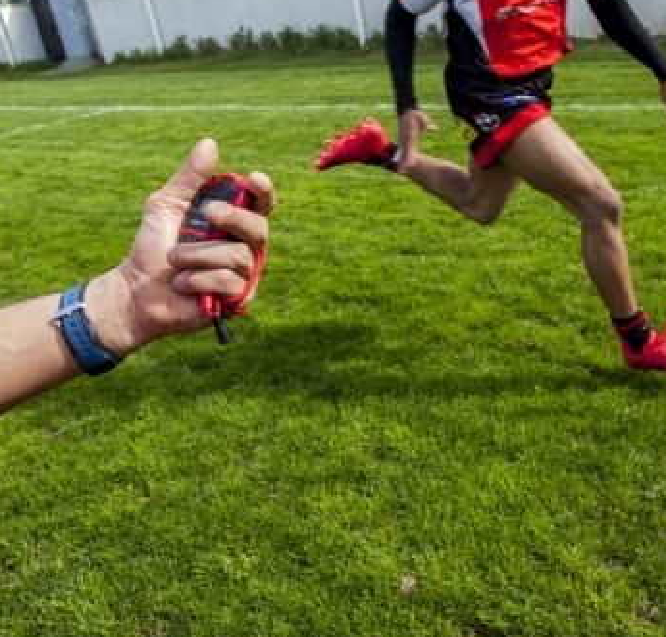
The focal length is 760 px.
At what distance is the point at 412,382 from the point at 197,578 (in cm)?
142

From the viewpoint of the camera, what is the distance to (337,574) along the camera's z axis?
2572mm

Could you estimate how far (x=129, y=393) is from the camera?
12.8ft

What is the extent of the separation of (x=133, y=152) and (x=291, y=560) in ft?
24.5

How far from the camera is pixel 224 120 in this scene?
10.6 metres

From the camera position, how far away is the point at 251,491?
305cm

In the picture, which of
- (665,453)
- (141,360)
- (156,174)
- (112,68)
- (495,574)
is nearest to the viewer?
(495,574)

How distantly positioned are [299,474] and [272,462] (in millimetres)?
157

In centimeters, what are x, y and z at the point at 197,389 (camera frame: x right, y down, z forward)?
(-69, 36, 386)

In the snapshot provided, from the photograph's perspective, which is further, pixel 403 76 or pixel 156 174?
pixel 156 174

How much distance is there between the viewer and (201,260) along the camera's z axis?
1701 millimetres

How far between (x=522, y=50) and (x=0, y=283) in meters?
3.99

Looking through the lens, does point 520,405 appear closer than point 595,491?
No

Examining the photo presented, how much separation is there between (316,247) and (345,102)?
18.6ft

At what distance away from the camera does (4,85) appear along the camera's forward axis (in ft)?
66.2

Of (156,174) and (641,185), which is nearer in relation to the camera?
(641,185)

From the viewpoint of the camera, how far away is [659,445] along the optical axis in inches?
116

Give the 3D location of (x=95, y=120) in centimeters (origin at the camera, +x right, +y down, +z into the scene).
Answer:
(-372, -310, 1202)

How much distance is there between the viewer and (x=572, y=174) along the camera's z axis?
3.20 meters

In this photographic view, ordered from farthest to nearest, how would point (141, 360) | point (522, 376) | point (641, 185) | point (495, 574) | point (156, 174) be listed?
point (156, 174)
point (641, 185)
point (141, 360)
point (522, 376)
point (495, 574)

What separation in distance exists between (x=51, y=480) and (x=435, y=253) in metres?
2.85

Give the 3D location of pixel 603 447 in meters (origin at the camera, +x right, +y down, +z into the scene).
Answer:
(1.06, 0.51, 2.98)

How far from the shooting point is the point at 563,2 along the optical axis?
3471mm
